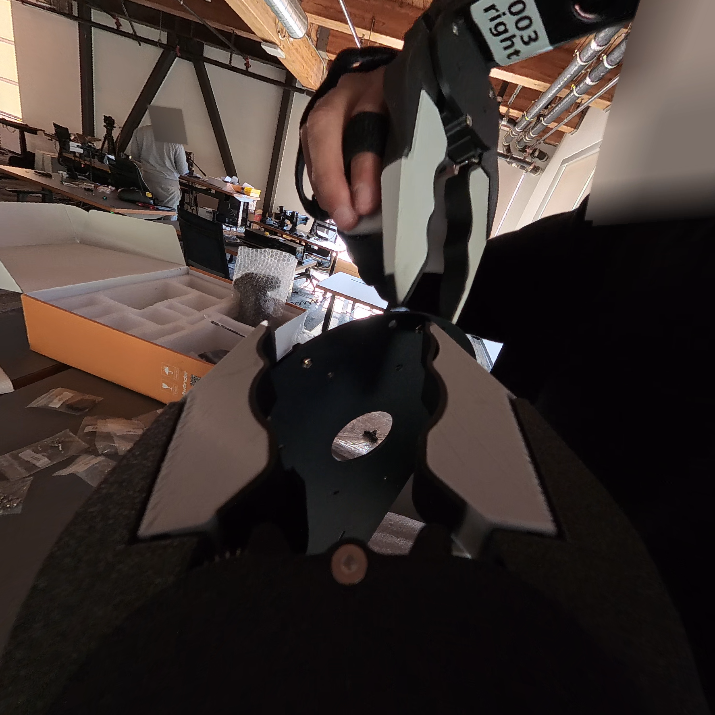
### Compute the depth of the surface at column 98, row 338 in camera coordinates. I need it in millimetres.
425 millimeters

### Compute the depth of the orange box near column 105, row 344 in camera coordinates. I need it in millimetres.
426 millimeters

### Compute the depth of the surface at column 503, row 299 in camera coordinates. I need it in millimetres.
368 millimeters

